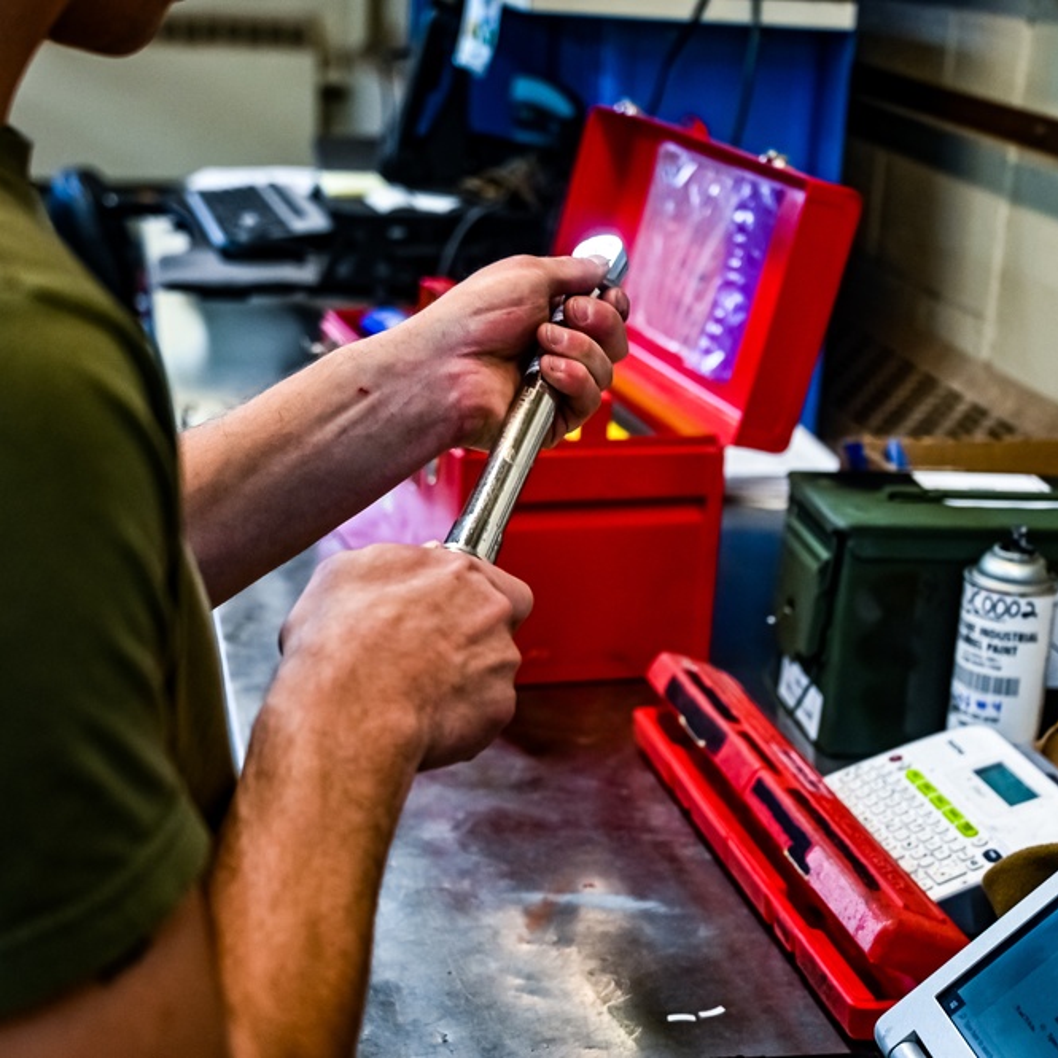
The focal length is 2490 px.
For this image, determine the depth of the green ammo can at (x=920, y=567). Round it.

Looks like 196 cm.

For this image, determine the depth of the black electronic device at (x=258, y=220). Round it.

Looks like 310 cm.

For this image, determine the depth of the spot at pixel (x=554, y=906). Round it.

Looks like 181 cm.

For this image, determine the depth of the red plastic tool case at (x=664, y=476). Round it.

Looks like 210 cm.

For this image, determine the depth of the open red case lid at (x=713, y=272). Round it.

Looks like 240 cm.

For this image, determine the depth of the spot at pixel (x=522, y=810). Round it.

Looks like 194 cm.

